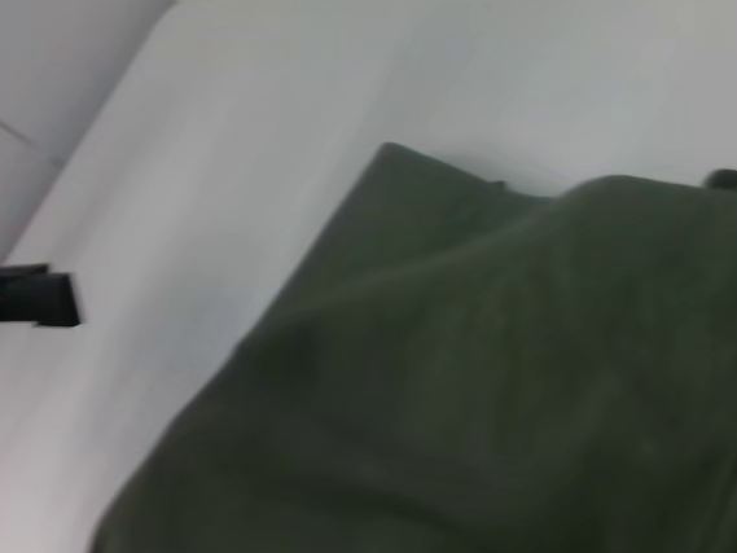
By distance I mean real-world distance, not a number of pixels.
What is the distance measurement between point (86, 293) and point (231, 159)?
16.6 centimetres

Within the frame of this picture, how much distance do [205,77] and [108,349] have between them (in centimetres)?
25.4

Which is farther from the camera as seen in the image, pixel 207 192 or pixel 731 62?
pixel 207 192

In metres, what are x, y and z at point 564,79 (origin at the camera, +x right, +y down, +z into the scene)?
(0.081, -0.082, 0.328)

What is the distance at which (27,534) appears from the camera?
0.463m

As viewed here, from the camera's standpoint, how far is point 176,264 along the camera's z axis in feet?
1.654

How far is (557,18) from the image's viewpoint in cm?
35.2

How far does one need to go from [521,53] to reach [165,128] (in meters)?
0.383

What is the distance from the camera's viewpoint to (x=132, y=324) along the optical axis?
1.658ft

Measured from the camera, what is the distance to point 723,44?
0.279 meters

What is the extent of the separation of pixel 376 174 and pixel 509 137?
0.077 m

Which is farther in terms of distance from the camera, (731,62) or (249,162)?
(249,162)

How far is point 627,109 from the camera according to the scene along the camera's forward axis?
0.966 ft

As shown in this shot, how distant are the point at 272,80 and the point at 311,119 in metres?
0.089

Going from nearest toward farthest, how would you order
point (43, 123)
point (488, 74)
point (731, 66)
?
1. point (731, 66)
2. point (488, 74)
3. point (43, 123)

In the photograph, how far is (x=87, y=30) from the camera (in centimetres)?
88.0

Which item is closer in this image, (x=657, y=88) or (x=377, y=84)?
(x=657, y=88)

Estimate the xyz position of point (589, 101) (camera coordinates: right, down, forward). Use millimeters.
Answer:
(87, -69, 311)

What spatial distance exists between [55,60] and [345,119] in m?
0.555

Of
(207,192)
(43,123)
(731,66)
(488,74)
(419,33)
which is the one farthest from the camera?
(43,123)

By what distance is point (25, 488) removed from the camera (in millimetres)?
497

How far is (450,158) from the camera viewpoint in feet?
1.168

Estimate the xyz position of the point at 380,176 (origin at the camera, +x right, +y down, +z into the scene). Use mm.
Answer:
(6, -49, 383)
